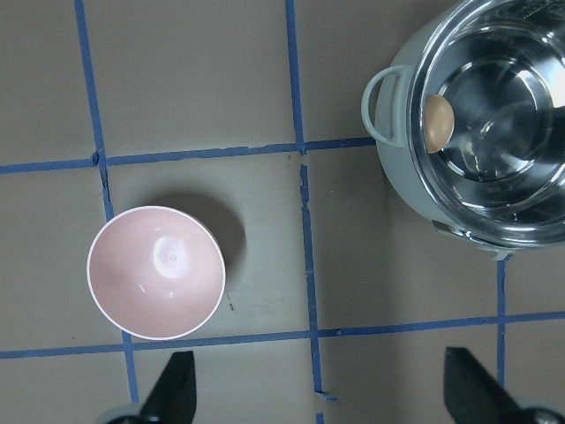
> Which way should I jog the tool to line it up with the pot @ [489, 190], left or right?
right
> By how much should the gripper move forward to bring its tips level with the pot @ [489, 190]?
about 11.9 inches
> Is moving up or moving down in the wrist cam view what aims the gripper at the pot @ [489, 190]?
up
